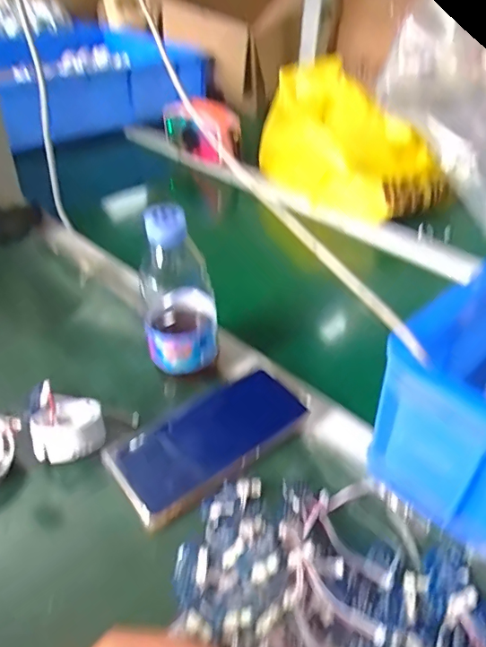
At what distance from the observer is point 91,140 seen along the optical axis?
1025 mm

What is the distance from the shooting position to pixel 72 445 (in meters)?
0.388

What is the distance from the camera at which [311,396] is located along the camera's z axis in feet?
1.490

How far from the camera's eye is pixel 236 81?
1.236 metres

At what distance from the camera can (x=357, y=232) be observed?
0.765m

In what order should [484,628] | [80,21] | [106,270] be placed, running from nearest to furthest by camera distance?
[484,628], [106,270], [80,21]

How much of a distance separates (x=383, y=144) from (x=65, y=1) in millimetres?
1322

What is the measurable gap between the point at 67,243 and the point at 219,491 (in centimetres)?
41.6

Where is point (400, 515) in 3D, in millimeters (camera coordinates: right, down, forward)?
(114, 139, 370)

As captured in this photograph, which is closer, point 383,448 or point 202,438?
point 383,448

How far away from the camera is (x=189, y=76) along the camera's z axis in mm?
1137

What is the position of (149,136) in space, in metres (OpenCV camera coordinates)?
(-0.211, -0.420, 1.148)

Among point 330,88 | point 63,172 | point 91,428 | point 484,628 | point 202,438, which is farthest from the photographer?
point 63,172

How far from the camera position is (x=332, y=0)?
104.6cm

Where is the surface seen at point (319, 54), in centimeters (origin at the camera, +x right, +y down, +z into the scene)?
(16.4, -57.6, 109.2)

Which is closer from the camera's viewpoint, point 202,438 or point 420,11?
point 202,438

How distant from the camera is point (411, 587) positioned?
0.332 meters

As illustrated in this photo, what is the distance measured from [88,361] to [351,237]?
17.81 inches

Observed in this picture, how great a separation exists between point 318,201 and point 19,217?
44.3 cm

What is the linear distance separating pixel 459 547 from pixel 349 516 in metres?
0.075

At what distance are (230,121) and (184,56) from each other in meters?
0.324

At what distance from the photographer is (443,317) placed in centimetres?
38.4
